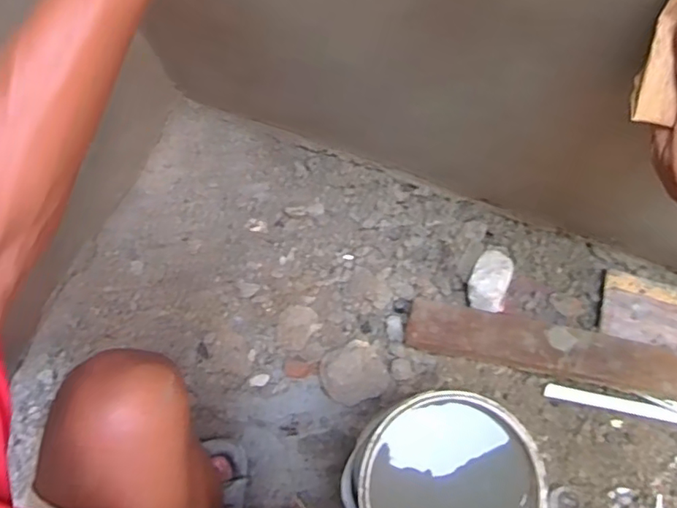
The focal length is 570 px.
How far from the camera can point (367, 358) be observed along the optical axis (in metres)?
0.709

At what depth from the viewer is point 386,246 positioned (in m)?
0.774

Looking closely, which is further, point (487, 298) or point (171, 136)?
point (171, 136)

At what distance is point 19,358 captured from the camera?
76.2 cm

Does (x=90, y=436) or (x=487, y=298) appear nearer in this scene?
(x=90, y=436)

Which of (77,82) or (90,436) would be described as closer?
(77,82)

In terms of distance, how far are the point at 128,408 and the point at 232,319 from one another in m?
0.366

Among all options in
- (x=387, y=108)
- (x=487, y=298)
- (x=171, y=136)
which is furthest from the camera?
(x=171, y=136)

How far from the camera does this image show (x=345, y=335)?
76.3 centimetres

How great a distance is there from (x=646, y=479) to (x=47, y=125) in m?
0.757

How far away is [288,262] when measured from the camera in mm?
768

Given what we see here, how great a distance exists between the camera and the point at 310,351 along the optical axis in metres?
0.740

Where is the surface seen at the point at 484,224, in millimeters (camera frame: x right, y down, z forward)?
(196, -40, 761)

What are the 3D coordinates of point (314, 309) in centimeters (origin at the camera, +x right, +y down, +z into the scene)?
(-3.2, 7.5, 76.2)

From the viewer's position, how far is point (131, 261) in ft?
2.606

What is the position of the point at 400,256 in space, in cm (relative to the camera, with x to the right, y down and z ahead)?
(8.4, 0.3, 76.7)

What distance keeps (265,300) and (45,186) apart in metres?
0.463

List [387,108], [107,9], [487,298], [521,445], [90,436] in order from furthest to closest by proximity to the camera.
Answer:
[487,298] > [387,108] > [521,445] > [90,436] > [107,9]

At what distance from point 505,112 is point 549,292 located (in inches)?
11.55

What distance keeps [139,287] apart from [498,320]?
483 millimetres

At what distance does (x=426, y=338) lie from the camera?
0.702 meters

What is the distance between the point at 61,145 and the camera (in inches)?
12.66

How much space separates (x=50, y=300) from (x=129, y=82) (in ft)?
1.039
